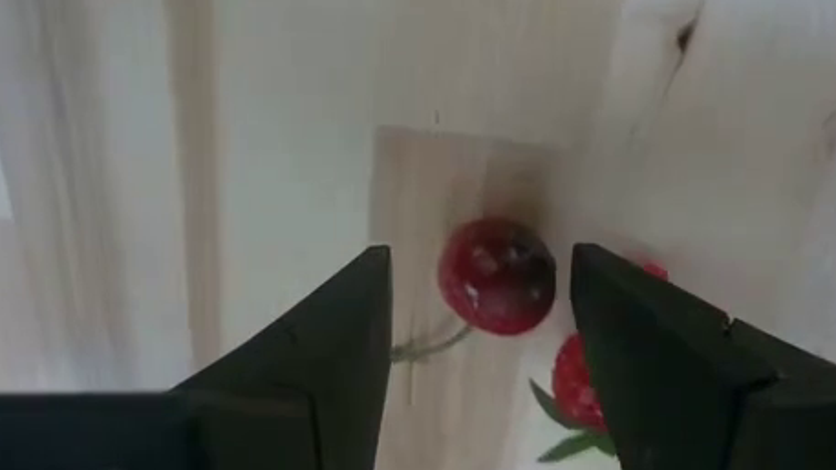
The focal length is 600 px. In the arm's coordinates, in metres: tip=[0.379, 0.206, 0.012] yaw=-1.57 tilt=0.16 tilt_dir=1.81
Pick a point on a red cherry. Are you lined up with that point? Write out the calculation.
Red cherry: pixel (496, 273)
Where the gripper would land: (485, 247)
Error right in the picture ~ 0.002 m
Error up in the picture ~ -0.004 m
Picture right, in the arm's axes = (cos(yaw), sin(yaw)) = (cos(-1.57), sin(-1.57)) = (0.001, -1.000)
Picture up, in the arm's axes = (-sin(yaw), cos(yaw)) = (1.000, 0.001)
Move = error right * picture right + error up * picture up = 0.002 * (0.001, -1.000) + (-0.004) * (1.000, 0.001) = (-0.004, -0.002) m
Target = tip + move = (0.379, 0.206) + (-0.004, -0.002) = (0.375, 0.204) m
Length of the move = sqrt((-0.004)**2 + (-0.002)**2) = 0.004 m
Lined up (within 0.02 m)? 0.004 < 0.02, so yes
